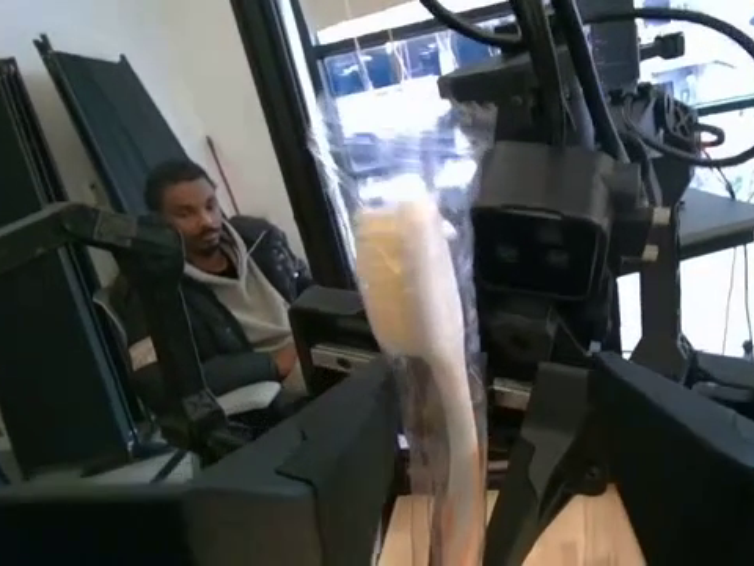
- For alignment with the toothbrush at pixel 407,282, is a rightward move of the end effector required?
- no
